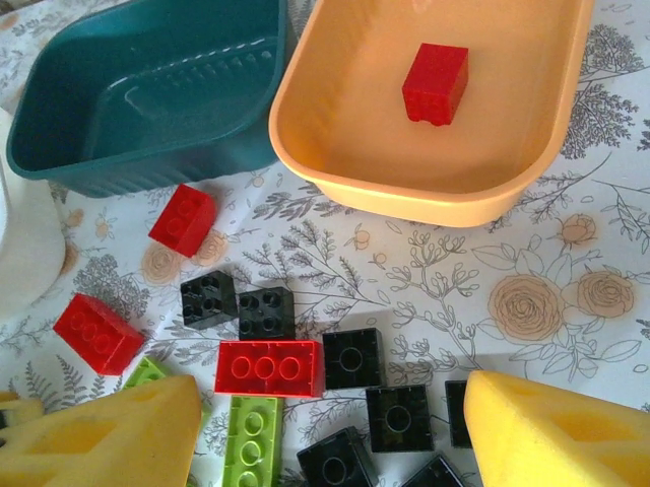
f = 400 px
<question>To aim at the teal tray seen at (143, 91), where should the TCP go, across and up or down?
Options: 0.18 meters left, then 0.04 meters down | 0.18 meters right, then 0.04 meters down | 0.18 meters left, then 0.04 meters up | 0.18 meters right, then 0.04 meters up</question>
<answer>0.18 meters left, then 0.04 meters up</answer>
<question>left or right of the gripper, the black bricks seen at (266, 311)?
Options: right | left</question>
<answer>left</answer>
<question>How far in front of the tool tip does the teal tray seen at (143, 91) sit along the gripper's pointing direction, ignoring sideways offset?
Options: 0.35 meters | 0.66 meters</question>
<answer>0.35 meters</answer>
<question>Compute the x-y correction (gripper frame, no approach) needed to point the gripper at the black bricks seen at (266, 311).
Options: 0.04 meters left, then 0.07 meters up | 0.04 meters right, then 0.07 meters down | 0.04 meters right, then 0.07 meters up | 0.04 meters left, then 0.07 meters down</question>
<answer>0.04 meters left, then 0.07 meters down</answer>
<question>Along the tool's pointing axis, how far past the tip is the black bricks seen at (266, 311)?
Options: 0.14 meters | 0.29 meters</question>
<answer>0.14 meters</answer>
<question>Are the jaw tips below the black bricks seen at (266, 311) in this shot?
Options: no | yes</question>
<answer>yes</answer>
